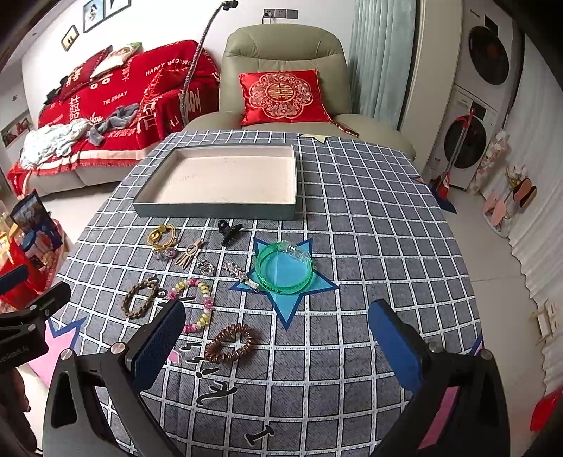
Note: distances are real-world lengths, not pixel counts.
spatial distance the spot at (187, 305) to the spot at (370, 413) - 10.3 inches
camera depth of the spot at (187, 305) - 10.0 inches
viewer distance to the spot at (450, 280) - 10.8 inches
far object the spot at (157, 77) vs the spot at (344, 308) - the spot at (157, 77)
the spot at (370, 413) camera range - 6.7 inches
